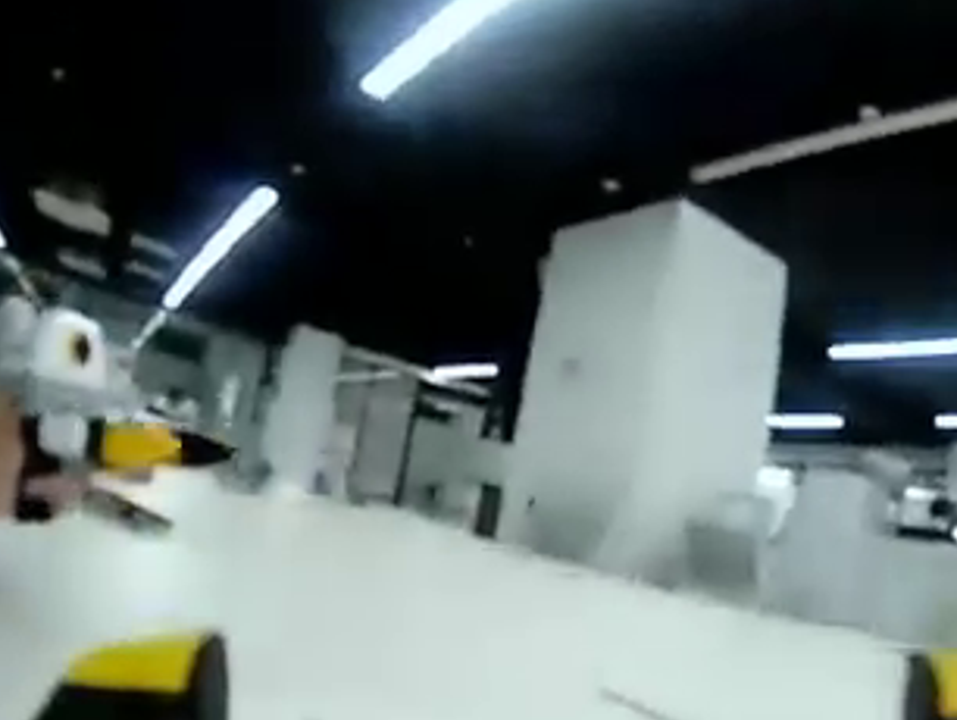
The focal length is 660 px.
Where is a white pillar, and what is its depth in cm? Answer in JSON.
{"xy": [652, 361], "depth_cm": 318.1}
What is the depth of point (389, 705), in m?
0.367
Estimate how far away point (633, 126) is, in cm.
300.1
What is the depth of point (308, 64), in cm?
280.5
